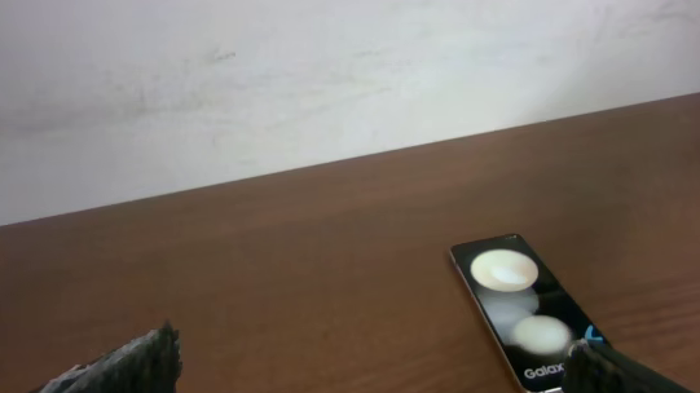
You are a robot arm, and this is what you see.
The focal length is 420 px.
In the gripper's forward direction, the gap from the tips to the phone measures 0.172 m.
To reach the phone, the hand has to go right.
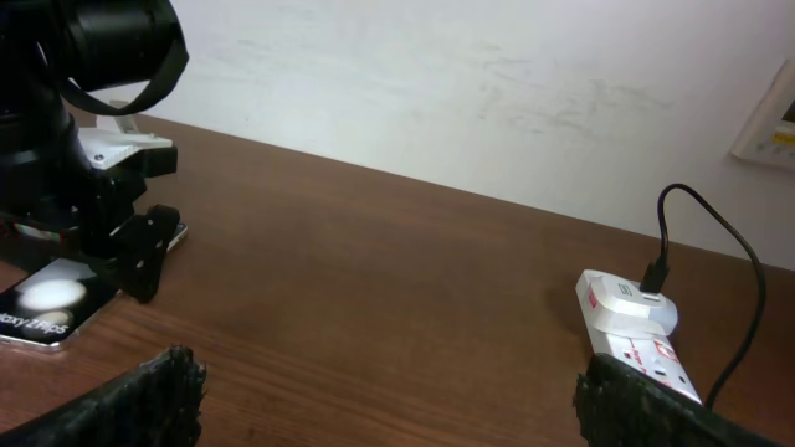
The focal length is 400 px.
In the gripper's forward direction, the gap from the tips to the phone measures 0.169 m.
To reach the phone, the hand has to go left.
